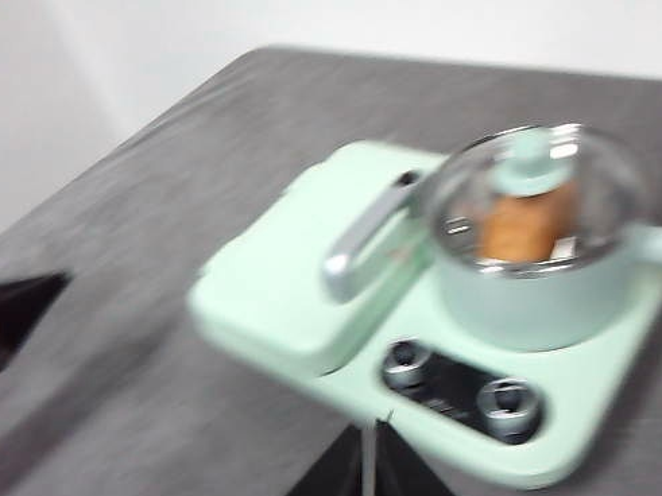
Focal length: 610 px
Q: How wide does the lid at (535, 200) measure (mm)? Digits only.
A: 102
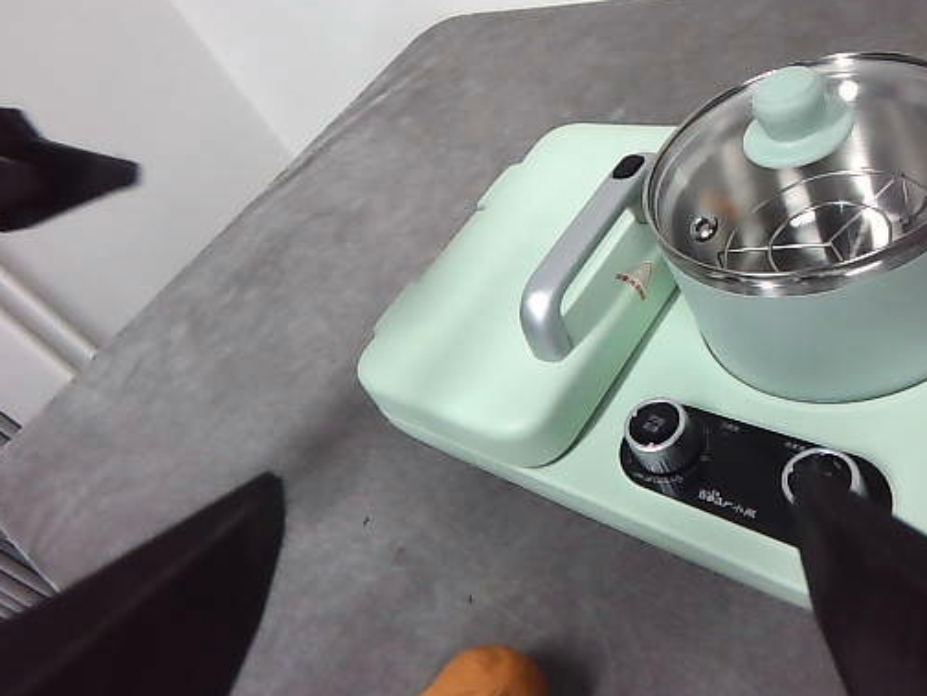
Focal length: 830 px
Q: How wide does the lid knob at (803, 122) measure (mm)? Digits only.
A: 42
